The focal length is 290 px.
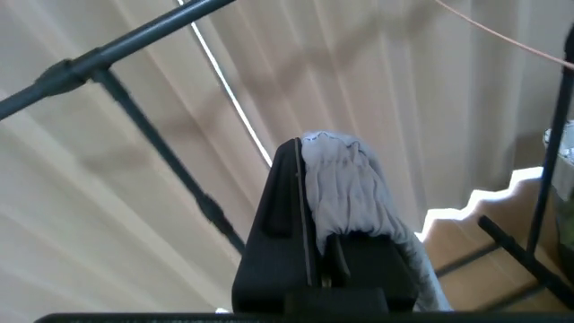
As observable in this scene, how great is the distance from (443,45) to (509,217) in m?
0.736

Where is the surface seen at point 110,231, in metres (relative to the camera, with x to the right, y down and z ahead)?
(-0.512, 0.214, 0.857)

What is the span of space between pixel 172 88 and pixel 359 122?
499 millimetres

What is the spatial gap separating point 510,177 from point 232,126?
1.075 meters

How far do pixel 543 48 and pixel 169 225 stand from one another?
1.201 meters

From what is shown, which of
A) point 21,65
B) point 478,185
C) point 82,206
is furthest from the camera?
point 478,185

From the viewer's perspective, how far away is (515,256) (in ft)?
3.218

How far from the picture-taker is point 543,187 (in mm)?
736

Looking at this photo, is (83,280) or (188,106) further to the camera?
(83,280)

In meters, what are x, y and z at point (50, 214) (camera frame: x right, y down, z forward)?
(-0.619, 0.148, 0.769)

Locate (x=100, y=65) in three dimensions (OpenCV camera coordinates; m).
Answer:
(-0.221, -0.112, 0.349)

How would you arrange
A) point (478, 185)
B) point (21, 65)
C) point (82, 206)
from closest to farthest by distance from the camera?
1. point (21, 65)
2. point (82, 206)
3. point (478, 185)

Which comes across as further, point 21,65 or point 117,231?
point 117,231

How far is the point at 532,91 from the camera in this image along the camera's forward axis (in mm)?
900

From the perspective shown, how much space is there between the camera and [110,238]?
0.868 meters

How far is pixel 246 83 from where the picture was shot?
681 mm

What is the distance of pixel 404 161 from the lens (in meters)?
0.912

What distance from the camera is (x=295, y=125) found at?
79.3cm

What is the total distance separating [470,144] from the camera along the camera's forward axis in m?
0.965

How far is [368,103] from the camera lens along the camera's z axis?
2.602 ft

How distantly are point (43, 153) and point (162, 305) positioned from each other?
70.9cm

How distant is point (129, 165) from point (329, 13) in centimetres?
60.6

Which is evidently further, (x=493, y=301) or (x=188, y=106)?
(x=493, y=301)
